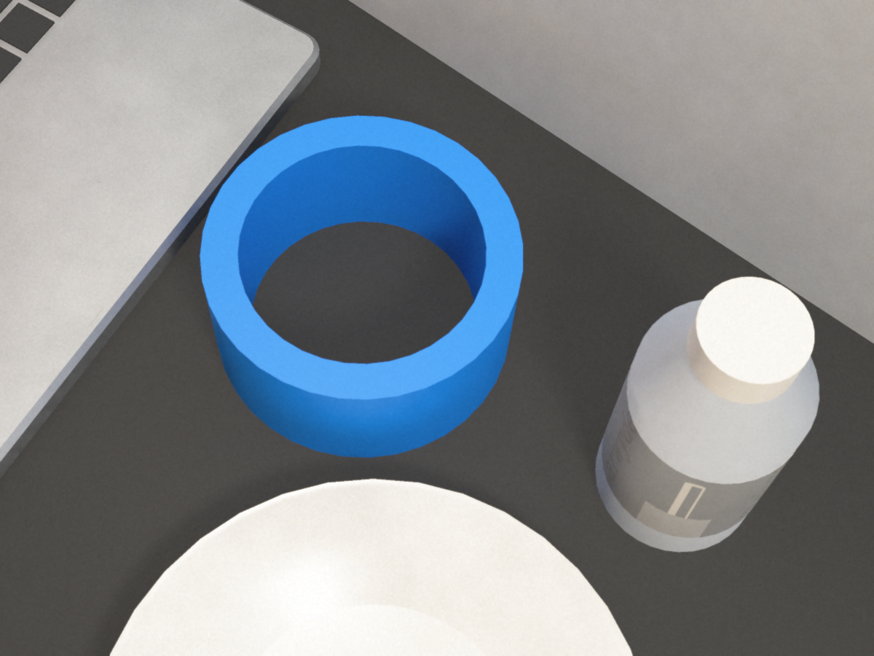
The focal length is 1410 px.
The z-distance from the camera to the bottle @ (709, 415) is 36.8 cm.
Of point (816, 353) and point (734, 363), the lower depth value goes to point (734, 363).
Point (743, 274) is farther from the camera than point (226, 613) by 6.9 cm.
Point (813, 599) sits 43.8 cm from the camera.
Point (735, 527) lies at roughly 43.8 cm from the camera.
